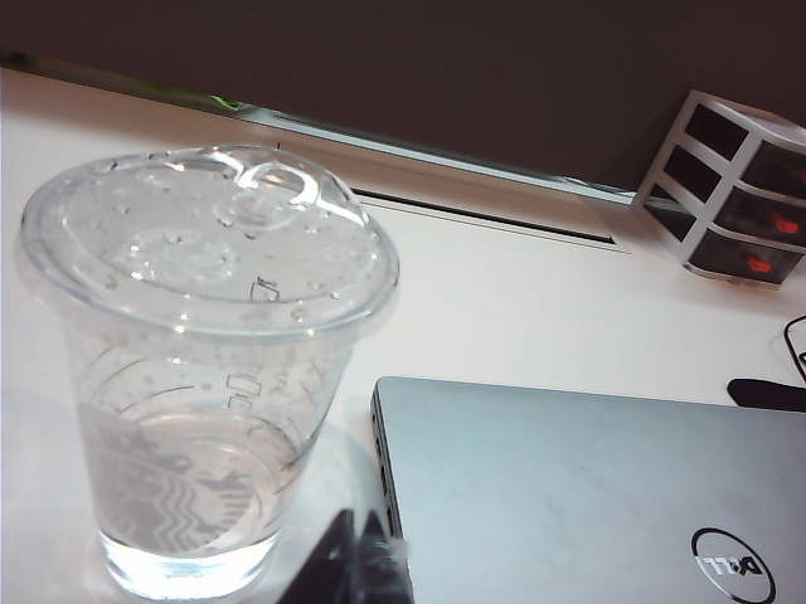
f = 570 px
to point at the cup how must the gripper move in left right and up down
Left by 1.6 inches and up by 0.7 inches.
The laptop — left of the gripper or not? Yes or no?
No.
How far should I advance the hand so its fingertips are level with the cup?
Approximately 2.4 inches.
